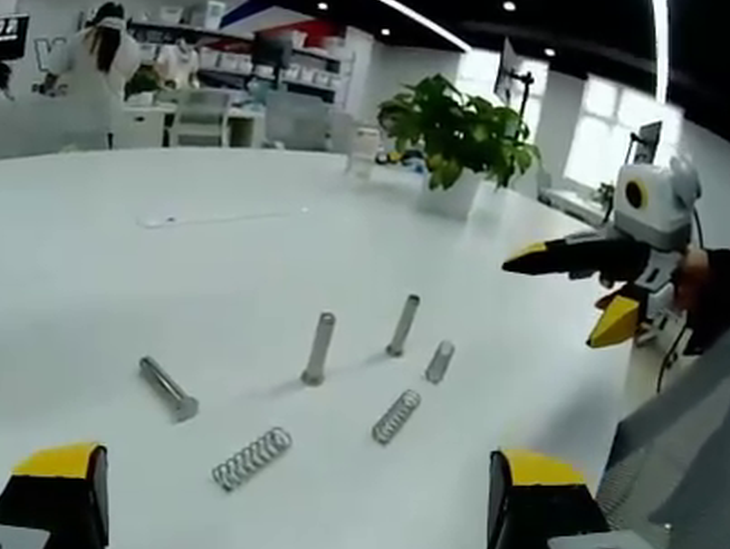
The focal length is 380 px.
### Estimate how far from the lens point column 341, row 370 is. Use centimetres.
30 centimetres

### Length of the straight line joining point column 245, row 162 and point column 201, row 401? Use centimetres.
86 centimetres

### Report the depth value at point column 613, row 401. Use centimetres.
35 centimetres

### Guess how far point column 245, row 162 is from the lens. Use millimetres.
963 millimetres

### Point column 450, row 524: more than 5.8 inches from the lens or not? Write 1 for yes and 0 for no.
1

